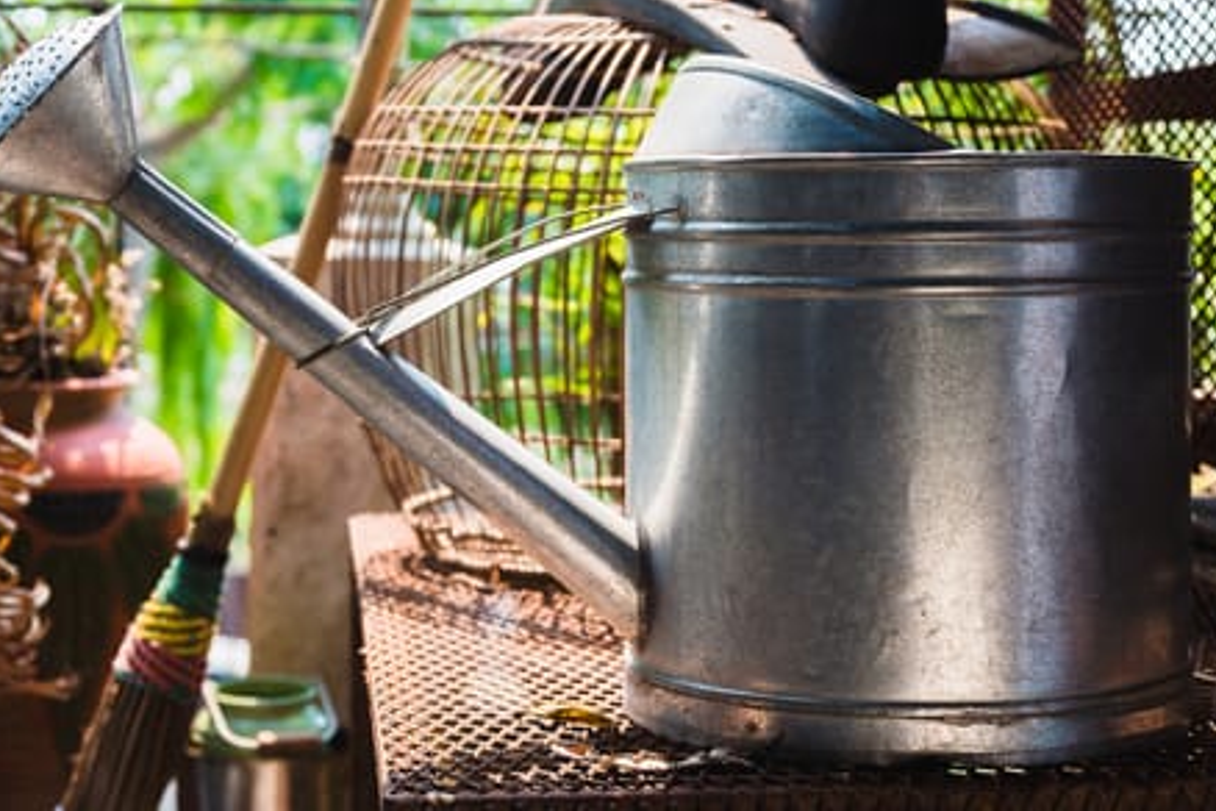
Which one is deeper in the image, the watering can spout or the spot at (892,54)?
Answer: The spot at (892,54)
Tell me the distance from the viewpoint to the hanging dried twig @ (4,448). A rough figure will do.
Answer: 2.0 m
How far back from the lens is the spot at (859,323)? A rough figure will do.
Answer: 1.3 m
